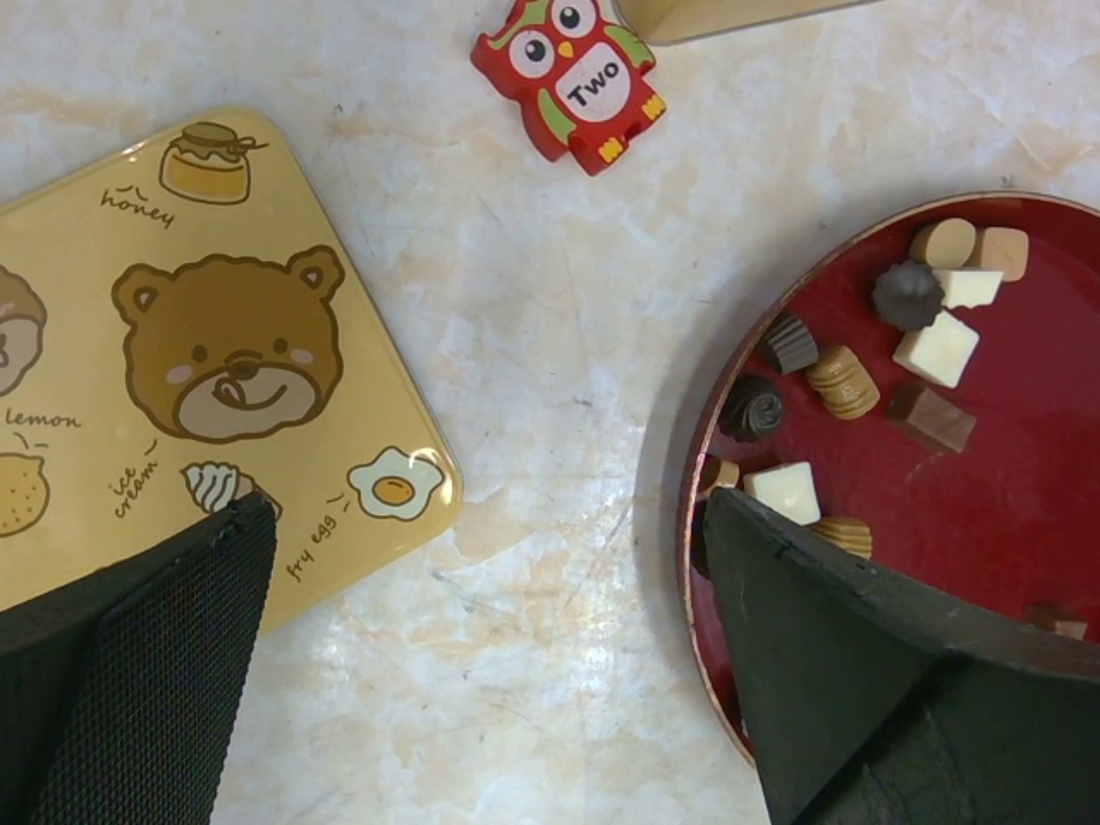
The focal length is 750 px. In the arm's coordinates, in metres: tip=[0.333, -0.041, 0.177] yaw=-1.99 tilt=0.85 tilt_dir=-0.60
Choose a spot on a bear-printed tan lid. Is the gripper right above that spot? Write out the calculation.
Bear-printed tan lid: pixel (116, 361)
Spot straight below the gripper: (415, 448)
Gap right in the picture ≈ -0.109 m
Gap up in the picture ≈ 0.034 m
Picture right, in the arm's axes = (cos(yaw), sin(yaw)) = (cos(-1.99), sin(-1.99)) = (-0.407, -0.913)
Picture up, in the arm's axes = (-sin(yaw), cos(yaw)) = (0.913, -0.407)
Move = gap right * picture right + gap up * picture up = -0.109 * (-0.407, -0.913) + 0.034 * (0.913, -0.407) = (0.075, 0.086) m
Target = tip + move = (0.333, -0.041) + (0.075, 0.086) = (0.408, 0.045) m
Distance to move = sqrt(0.075^2 + 0.086^2) = 0.114 m
Lined up (within 0.02 m)? 0.114 >= 0.02, so no
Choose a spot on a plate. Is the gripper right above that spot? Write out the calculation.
Plate: pixel (1037, 519)
Spot straight below the gripper: (415, 448)
Gap right in the picture ≈ 0.311 m
Gap up in the picture ≈ -0.041 m
Picture right, in the arm's axes = (cos(yaw), sin(yaw)) = (cos(-1.99), sin(-1.99)) = (-0.407, -0.913)
Picture up, in the arm's axes = (-sin(yaw), cos(yaw)) = (0.913, -0.407)
Move = gap right * picture right + gap up * picture up = 0.311 * (-0.407, -0.913) + (-0.041) * (0.913, -0.407) = (-0.164, -0.267) m
Target = tip + move = (0.333, -0.041) + (-0.164, -0.267) = (0.169, -0.308) m
Distance to move = sqrt((-0.164)^2 + (-0.267)^2) = 0.313 m
Lined up (within 0.02 m)? 0.313 >= 0.02, so no
